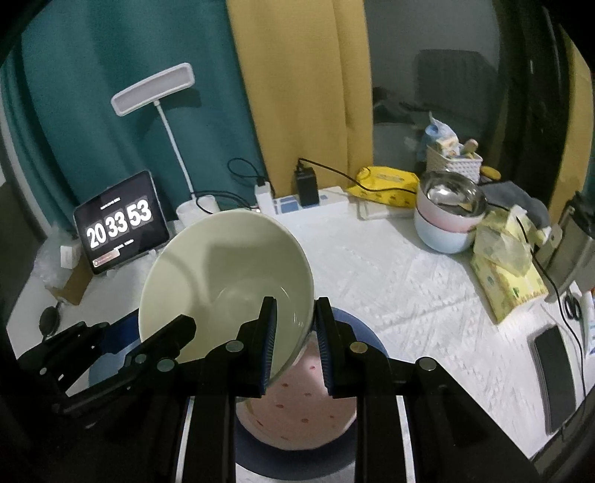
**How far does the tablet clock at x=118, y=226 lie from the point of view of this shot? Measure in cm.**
41.2 centimeters.

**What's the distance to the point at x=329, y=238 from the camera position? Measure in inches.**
16.0 inches.

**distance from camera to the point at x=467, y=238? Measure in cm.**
26.5 centimeters.

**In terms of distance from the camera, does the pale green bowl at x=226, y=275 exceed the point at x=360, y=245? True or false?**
False.

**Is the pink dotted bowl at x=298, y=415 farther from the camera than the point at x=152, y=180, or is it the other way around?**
The point at x=152, y=180.

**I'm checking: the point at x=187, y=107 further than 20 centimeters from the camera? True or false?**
True.

